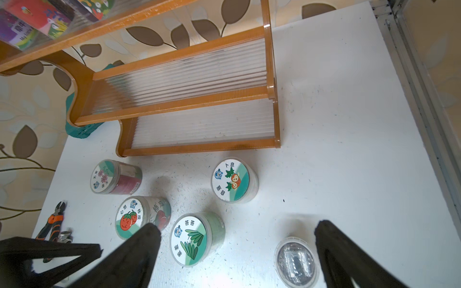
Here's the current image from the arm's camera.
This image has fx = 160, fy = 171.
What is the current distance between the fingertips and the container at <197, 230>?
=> The gap between the jaw tips and the container at <197, 230> is about 9 inches.
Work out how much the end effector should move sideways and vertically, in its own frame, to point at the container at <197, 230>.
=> To center the container at <197, 230> on the tool axis, the gripper moves 3 inches left and 7 inches down.
